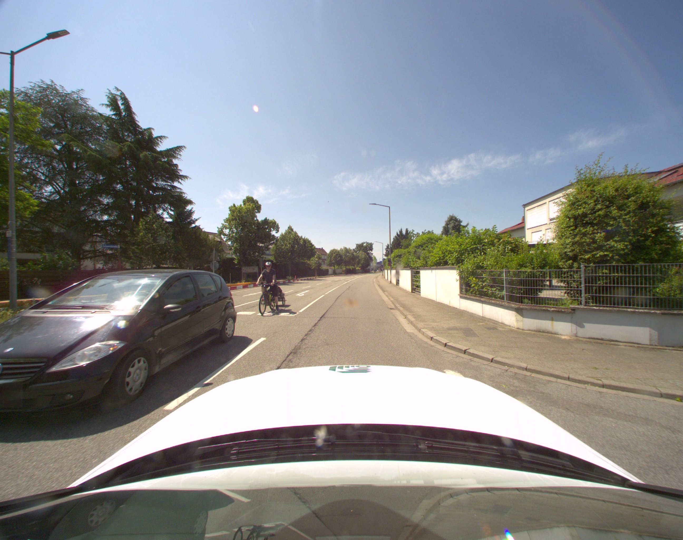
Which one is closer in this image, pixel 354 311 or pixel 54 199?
pixel 354 311

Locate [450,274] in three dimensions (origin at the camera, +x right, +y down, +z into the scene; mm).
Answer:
(4066, 227, 10002)

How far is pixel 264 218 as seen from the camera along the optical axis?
34996 millimetres

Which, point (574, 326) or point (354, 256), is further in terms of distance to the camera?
point (354, 256)

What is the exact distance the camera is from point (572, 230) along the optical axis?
560cm

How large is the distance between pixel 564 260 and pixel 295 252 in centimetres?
3912

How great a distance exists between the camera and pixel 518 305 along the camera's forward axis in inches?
243

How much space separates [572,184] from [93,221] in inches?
1319

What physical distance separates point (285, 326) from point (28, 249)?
1493 inches

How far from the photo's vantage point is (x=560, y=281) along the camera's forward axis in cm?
560

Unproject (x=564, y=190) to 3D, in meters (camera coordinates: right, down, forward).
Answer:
(5.15, -1.81, 6.02)

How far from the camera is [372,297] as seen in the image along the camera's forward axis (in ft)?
48.1

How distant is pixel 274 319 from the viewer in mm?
8079

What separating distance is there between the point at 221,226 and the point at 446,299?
2762 cm

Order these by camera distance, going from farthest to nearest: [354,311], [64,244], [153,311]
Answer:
[64,244]
[354,311]
[153,311]

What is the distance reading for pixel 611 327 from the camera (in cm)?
502

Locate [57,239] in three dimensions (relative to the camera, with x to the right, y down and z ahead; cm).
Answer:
(-2545, -248, 2251)

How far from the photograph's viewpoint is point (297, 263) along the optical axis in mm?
55164

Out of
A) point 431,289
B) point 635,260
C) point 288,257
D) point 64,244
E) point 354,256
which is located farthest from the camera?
point 354,256

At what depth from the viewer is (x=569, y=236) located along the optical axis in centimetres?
564

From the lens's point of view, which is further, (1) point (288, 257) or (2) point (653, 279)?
(1) point (288, 257)

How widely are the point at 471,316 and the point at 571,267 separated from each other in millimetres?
2814

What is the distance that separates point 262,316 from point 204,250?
24995 mm
